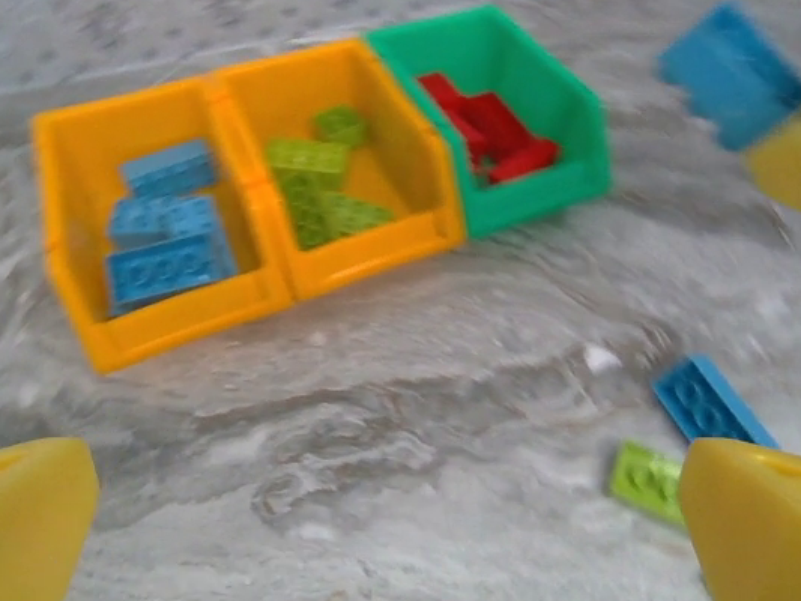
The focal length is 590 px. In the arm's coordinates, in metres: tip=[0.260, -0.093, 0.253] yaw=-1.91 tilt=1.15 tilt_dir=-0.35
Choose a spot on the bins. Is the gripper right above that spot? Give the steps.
Bins: at (370, 256)
Where the gripper would land: below the image
Error right in the image ≈ -0.005 m
Error up in the image ≈ 0.206 m
Image right, in the arm's axes = (cos(yaw), sin(yaw)) = (cos(-1.91), sin(-1.91)) = (-0.333, -0.943)
Image up, in the arm's axes = (-sin(yaw), cos(yaw)) = (0.943, -0.333)
Move = error right · image right + error up · image up = -0.005 · (-0.333, -0.943) + 0.206 · (0.943, -0.333) = (0.196, -0.064) m
Target = tip + move = (0.260, -0.093) + (0.196, -0.064) = (0.456, -0.157) m
Length of the move = √(0.196² + (-0.064)²) = 0.206 m
Lined up (within 0.02 m)? 0.206 ≥ 0.02, so no
